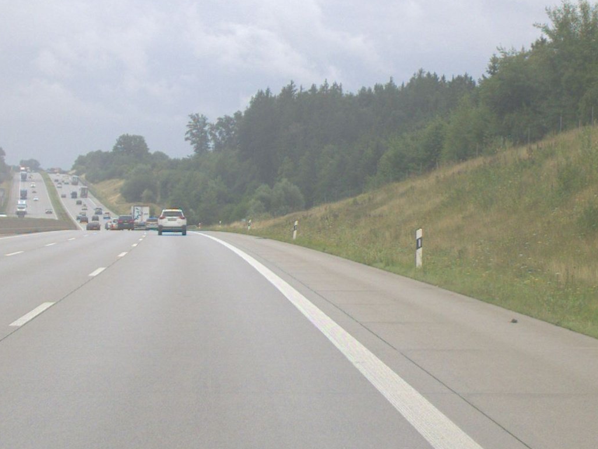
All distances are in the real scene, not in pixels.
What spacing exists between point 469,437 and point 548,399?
8.83 ft

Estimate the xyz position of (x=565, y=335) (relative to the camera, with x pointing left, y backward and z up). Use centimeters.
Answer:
(-315, -2377, -130)

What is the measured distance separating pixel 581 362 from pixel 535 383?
7.89 ft

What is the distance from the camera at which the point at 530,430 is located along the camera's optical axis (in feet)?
44.5

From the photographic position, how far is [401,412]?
14.7m

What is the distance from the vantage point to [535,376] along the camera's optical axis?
58.7ft

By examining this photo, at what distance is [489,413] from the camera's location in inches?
573

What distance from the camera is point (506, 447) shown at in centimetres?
1266

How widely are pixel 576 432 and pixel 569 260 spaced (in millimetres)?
35374

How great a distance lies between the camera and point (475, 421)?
14119mm

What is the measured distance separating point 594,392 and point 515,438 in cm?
353

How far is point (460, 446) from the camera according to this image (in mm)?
12693

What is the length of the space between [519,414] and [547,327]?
34.4 ft

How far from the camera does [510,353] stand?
20.5m

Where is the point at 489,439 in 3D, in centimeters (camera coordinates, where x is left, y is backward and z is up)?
(-125, -1312, -140)

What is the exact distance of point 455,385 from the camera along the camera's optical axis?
17.1 meters

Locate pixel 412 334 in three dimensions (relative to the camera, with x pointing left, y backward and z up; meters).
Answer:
(-1.34, -23.67, -1.29)
